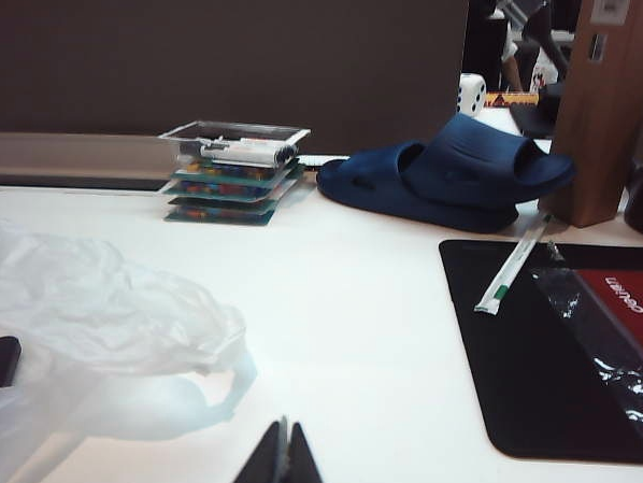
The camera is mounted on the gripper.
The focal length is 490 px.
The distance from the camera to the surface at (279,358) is 37 centimetres.
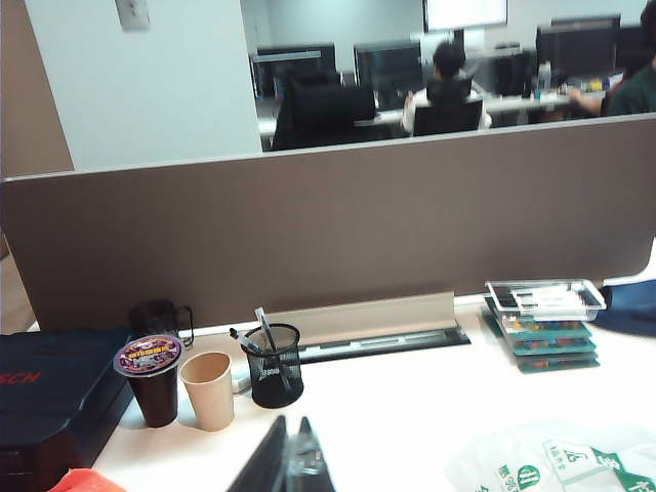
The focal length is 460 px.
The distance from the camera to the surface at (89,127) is 195 centimetres.
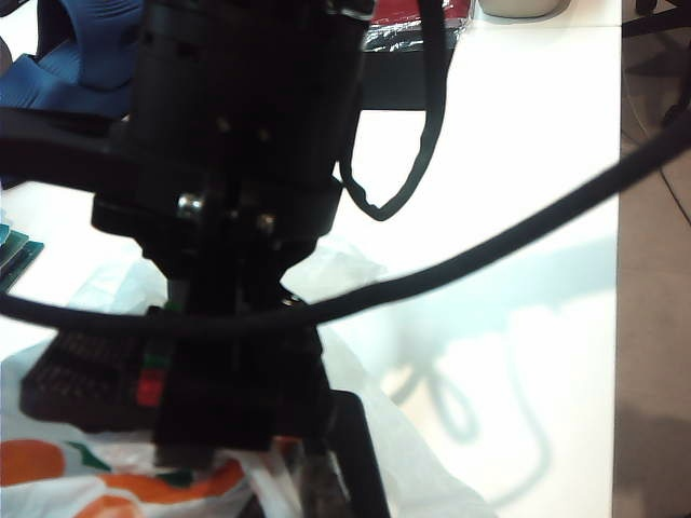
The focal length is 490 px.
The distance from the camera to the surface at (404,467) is 27 centimetres.
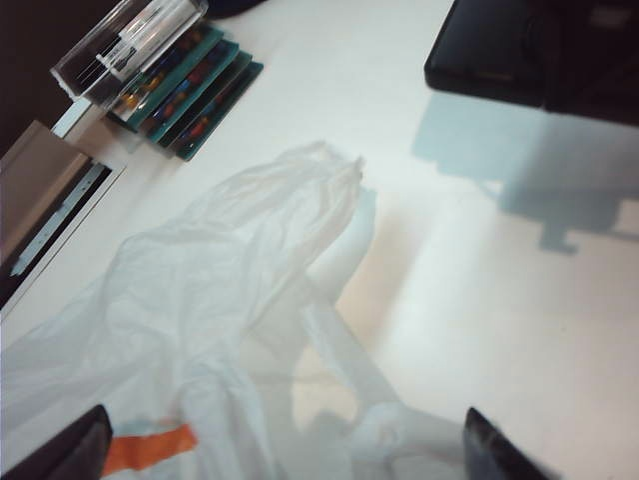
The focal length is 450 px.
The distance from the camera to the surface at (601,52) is 18 centimetres.
